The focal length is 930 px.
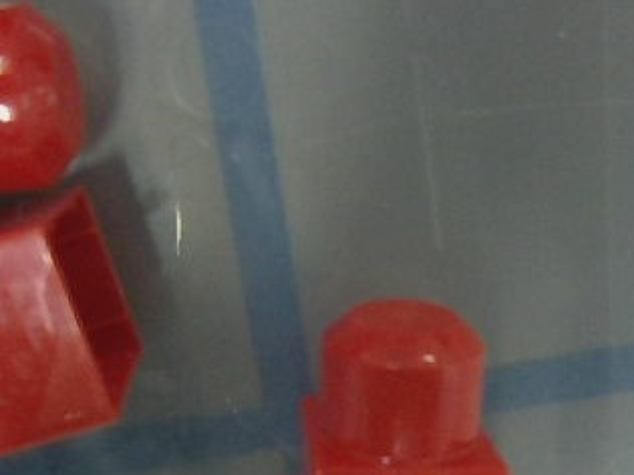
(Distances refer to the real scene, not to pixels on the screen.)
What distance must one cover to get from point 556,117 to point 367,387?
6.3cm

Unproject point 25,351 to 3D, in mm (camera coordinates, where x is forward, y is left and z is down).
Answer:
(130, 41, 16)

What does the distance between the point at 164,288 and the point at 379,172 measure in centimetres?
4.4

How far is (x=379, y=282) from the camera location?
17.3 centimetres

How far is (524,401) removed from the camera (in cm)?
18.1

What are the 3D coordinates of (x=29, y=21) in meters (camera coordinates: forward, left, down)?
(0.135, 0.041, -0.030)

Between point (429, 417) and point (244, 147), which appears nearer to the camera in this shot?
point (429, 417)

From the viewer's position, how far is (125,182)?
6.48 inches

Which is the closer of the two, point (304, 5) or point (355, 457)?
point (355, 457)

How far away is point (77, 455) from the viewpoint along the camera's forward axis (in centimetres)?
17.4

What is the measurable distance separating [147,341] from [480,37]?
0.08 m

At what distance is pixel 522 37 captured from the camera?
166 mm

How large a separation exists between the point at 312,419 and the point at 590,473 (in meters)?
0.06

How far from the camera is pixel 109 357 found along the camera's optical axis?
14.8cm

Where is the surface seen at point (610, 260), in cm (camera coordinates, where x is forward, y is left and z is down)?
(17.6, -5.5, 0.4)

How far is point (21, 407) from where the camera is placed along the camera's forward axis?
0.13m

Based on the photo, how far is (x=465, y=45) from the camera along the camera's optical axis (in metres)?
0.17

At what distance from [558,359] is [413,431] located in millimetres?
51

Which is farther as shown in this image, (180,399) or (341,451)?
(180,399)

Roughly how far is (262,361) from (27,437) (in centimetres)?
5.3

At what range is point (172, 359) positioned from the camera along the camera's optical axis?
17.2cm
